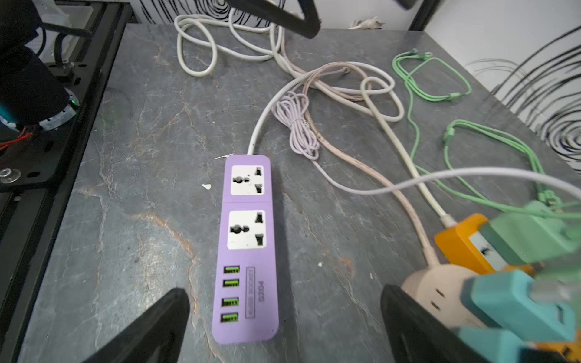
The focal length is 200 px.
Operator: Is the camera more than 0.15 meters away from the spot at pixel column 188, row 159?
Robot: Yes
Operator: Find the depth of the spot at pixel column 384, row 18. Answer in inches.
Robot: Approximately 21.9 inches
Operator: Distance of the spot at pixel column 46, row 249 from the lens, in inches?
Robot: Approximately 7.2 inches
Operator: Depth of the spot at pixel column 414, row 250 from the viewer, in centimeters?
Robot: Approximately 22.5 centimeters
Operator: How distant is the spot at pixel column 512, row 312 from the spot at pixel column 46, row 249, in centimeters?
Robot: Approximately 37.3 centimeters
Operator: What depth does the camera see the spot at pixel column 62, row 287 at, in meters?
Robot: Approximately 0.171 meters
